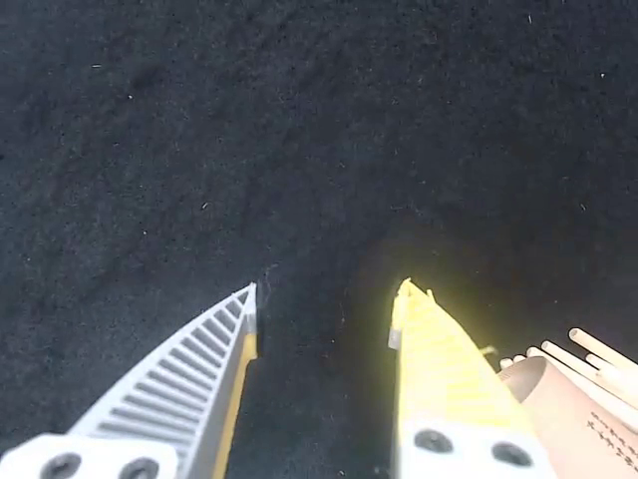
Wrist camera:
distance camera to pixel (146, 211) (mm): 189
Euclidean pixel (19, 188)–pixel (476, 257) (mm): 193
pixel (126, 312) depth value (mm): 186
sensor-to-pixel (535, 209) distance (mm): 198
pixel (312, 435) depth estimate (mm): 187
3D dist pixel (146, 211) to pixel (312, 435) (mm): 115
